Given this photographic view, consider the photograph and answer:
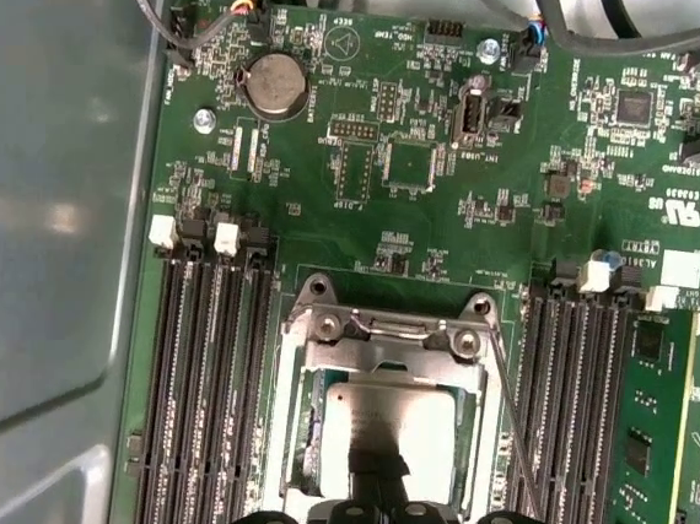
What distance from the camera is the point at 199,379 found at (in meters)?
0.164

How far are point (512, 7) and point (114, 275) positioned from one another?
0.173 metres

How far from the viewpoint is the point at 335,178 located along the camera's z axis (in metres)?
0.168

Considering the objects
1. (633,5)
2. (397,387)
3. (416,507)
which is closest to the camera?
(416,507)

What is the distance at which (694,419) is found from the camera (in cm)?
16.5

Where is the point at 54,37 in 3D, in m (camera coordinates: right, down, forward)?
(-0.070, -0.053, 0.113)

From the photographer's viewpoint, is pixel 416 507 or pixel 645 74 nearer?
pixel 416 507

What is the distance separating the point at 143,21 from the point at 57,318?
97 millimetres

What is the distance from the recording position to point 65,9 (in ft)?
0.381

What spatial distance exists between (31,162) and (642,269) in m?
0.185

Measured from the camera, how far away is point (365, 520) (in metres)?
0.100

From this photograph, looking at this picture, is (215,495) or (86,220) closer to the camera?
(86,220)

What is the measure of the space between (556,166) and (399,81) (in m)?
0.061

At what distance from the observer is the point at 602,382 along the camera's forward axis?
0.162 m

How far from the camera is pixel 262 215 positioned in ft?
0.549

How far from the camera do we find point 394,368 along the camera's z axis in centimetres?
16.1

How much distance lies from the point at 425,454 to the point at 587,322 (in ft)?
0.229

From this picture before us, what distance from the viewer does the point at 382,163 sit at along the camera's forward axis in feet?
0.551

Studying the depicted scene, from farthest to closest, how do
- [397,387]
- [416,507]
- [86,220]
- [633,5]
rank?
[633,5] > [397,387] > [86,220] > [416,507]

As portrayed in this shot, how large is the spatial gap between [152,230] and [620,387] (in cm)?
15.9

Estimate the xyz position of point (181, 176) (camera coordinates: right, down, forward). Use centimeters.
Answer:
(-5.9, -3.0, 16.8)

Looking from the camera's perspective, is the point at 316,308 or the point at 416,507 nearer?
the point at 416,507

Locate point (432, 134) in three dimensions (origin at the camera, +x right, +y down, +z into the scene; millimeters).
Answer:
(28, -44, 168)
